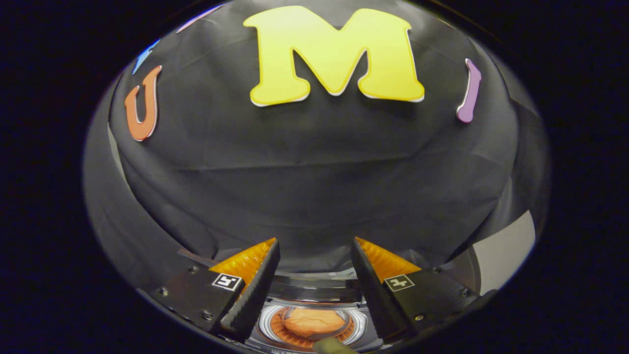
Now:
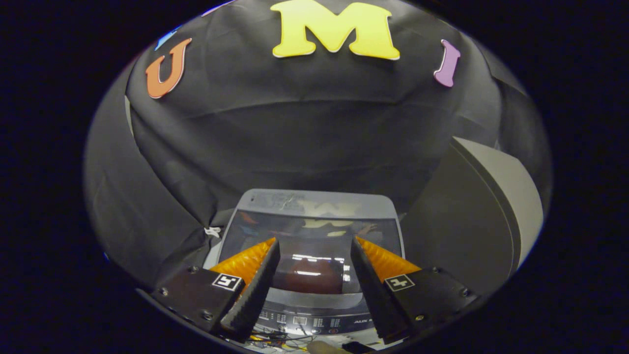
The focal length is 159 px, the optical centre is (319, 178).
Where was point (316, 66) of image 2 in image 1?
[313, 118]
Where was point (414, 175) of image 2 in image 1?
[421, 219]
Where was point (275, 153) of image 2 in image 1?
[273, 213]
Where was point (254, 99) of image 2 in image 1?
[240, 159]
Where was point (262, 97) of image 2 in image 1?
[250, 157]
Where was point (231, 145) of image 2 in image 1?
[225, 203]
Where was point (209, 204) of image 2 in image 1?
[210, 244]
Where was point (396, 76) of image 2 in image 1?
[415, 123]
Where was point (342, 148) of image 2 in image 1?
[346, 208]
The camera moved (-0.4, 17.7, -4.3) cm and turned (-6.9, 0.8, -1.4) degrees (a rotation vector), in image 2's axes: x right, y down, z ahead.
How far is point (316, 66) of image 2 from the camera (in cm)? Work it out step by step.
Same point in image 1: (313, 118)
Lens distortion: too large to triangulate
Depth ≈ 33.6 cm
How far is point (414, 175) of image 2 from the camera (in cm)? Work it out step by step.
Same point in image 1: (421, 219)
Lens distortion: too large to triangulate
Depth ≈ 68.3 cm
